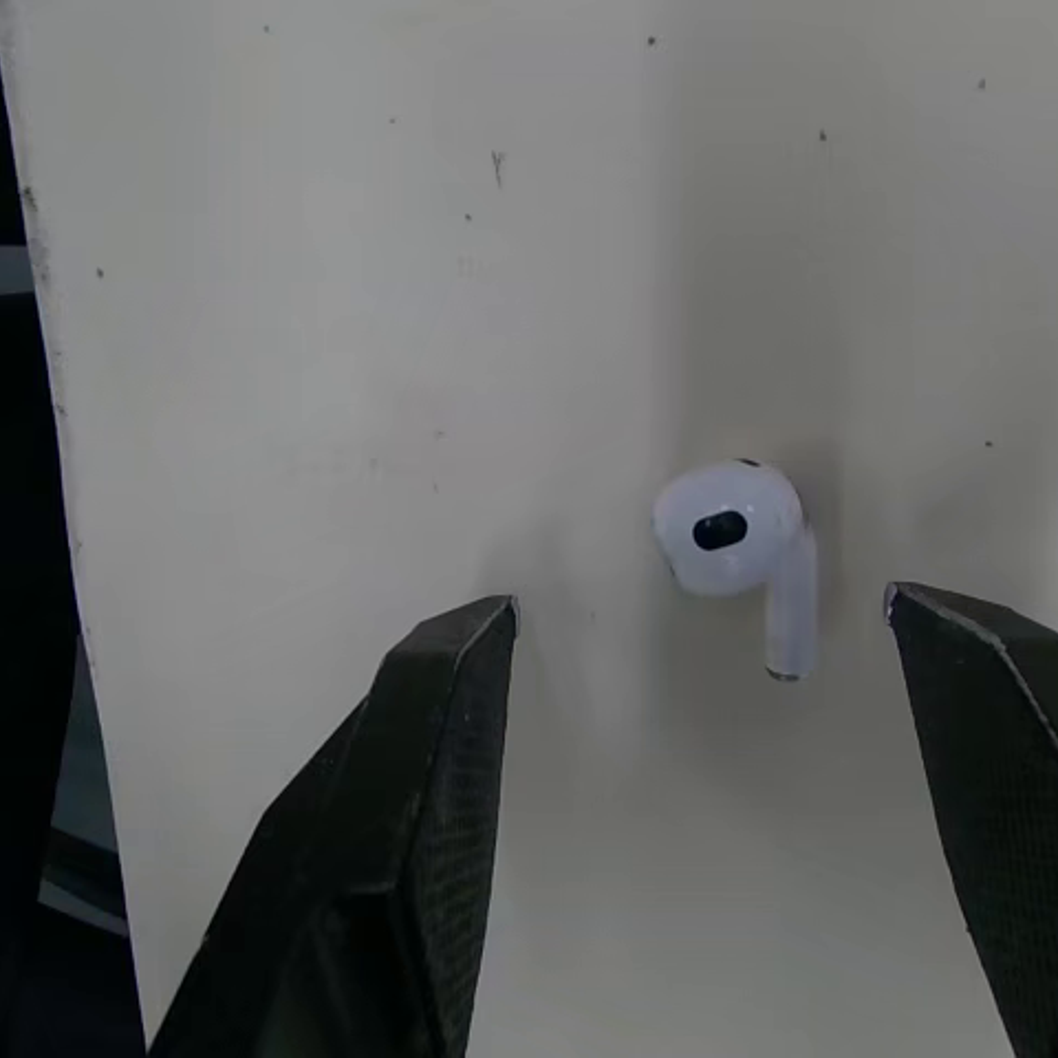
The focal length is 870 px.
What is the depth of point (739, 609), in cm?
10.7
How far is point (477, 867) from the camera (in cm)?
8.6
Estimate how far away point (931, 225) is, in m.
0.093
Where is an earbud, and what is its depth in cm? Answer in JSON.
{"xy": [732, 534], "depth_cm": 10.0}
